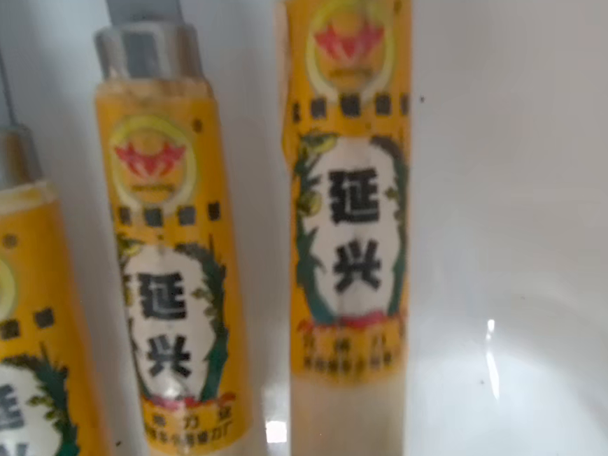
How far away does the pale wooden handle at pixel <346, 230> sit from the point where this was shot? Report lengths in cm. 8 centimeters from the camera.
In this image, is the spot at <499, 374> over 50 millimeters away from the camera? Yes.
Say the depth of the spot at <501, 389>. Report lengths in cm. The depth is 12 centimeters.
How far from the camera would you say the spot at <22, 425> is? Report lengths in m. I'd estimate 0.09 meters.
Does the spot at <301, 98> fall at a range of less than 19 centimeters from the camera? Yes.
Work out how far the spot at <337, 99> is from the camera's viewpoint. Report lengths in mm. The spot at <337, 99> sits about 77 millimeters away.
